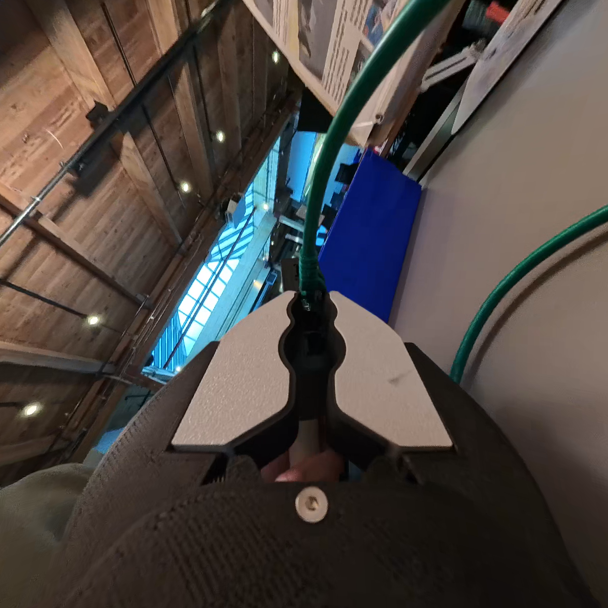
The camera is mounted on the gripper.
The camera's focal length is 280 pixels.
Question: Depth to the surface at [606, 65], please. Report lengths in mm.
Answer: 158 millimeters

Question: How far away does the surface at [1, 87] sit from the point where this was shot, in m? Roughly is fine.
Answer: 2.18 meters

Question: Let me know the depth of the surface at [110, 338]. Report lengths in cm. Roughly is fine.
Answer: 484 centimeters

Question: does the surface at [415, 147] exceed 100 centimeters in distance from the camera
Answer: yep

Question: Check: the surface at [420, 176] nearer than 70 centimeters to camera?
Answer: yep

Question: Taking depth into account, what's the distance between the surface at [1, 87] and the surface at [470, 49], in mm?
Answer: 3314 millimeters

